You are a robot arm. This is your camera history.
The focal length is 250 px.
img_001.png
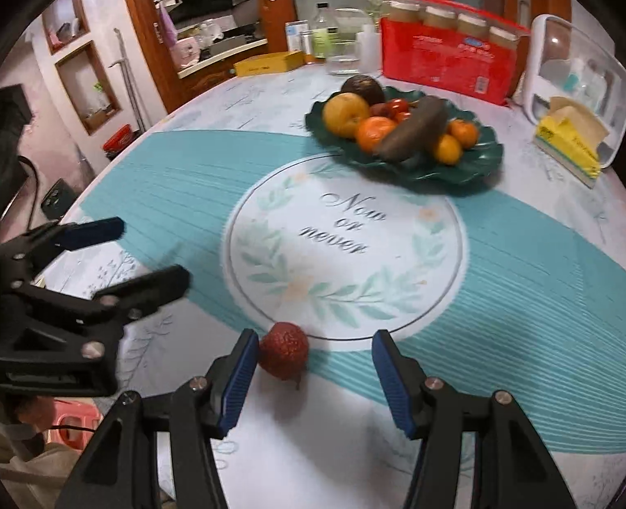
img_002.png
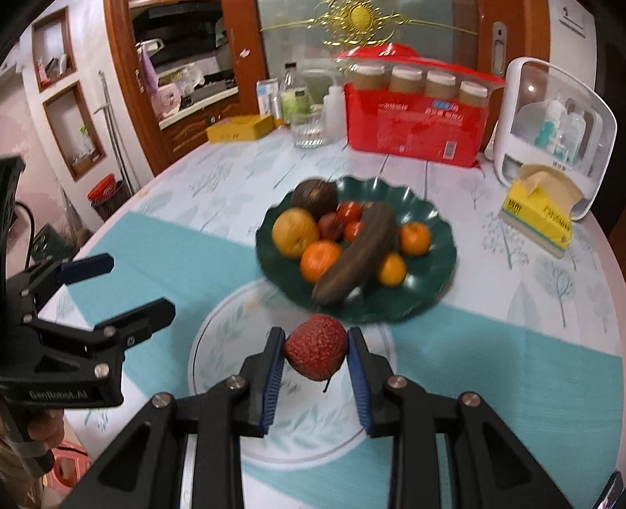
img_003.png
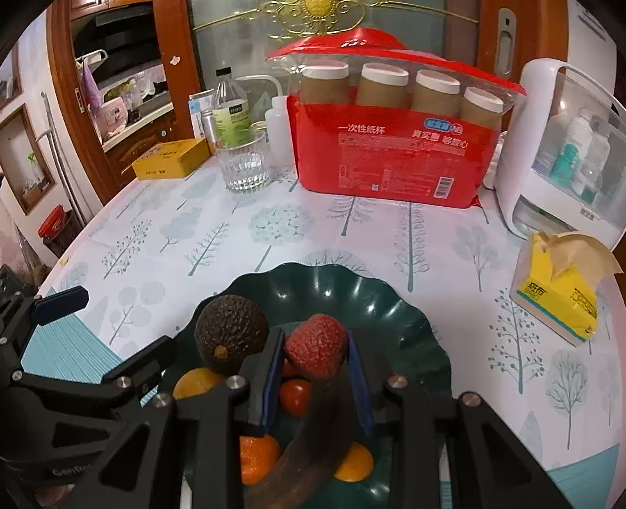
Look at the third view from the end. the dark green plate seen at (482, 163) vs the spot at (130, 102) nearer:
The dark green plate seen at (482, 163)
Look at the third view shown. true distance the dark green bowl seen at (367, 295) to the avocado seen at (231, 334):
13 cm
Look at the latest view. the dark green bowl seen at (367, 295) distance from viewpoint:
22 cm
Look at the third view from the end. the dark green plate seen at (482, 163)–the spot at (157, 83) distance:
145 cm
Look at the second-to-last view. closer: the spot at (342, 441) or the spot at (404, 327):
The spot at (342, 441)
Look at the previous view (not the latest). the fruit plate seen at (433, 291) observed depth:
23 cm
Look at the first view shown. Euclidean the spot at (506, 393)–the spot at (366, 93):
30 cm
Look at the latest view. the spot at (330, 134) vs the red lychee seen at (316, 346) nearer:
The red lychee seen at (316, 346)
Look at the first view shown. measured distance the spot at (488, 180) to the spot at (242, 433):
31 cm
